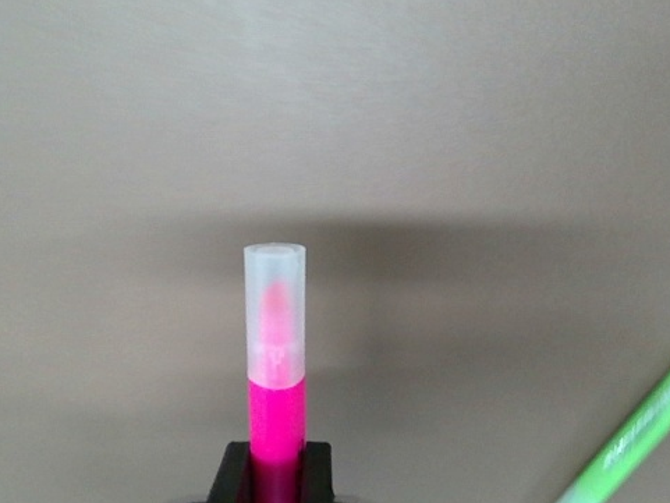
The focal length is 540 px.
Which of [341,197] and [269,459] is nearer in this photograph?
[269,459]

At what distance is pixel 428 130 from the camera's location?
24.4 centimetres

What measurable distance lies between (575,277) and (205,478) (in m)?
0.216

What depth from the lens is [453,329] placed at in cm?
26.6

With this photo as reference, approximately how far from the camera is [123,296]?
259 millimetres

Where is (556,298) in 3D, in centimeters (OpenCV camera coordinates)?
(10.6, 2.3, 26.3)

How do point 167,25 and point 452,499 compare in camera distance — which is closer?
point 167,25

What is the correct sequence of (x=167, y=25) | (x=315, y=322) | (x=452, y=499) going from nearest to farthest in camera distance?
1. (x=167, y=25)
2. (x=315, y=322)
3. (x=452, y=499)

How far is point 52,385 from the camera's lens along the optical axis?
270 mm

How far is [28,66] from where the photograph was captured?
23.4 centimetres

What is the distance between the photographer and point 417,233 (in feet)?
0.835

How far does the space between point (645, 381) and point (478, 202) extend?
0.127 meters

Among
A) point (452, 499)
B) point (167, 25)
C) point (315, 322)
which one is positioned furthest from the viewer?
point (452, 499)

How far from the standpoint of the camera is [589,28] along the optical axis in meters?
0.236

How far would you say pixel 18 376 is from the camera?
0.268 m

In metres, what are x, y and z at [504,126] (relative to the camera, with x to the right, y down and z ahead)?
(0.075, -0.055, 0.244)

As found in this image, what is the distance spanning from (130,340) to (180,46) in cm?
14.2

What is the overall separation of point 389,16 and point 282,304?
0.151 m

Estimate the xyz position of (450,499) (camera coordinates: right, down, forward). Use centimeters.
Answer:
(6.2, 13.4, 28.8)

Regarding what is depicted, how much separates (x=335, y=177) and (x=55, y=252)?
139 millimetres

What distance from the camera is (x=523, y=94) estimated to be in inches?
9.50

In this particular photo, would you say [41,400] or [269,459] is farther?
[41,400]

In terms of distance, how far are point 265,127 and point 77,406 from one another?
0.570ft
